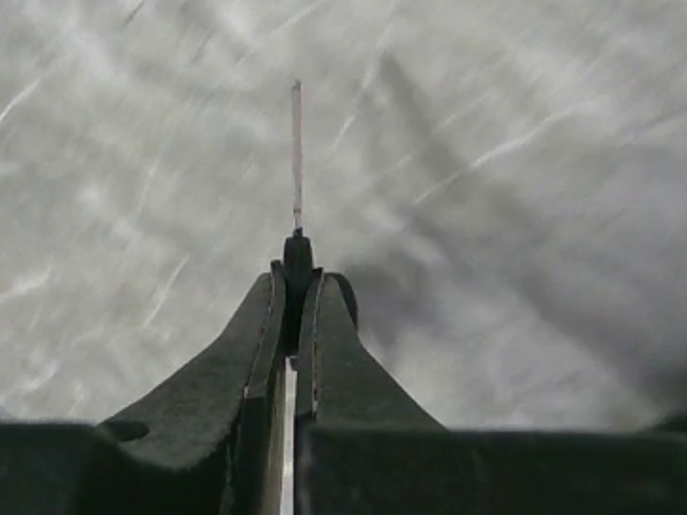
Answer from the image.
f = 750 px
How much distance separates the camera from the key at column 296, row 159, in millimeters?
182 millimeters

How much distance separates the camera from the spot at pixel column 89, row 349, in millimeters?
254 millimeters

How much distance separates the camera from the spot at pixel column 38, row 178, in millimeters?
222 millimeters

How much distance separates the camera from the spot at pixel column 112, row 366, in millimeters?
254 millimeters

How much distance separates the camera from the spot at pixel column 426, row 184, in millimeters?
172 millimeters

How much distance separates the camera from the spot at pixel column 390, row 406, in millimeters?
85 millimeters

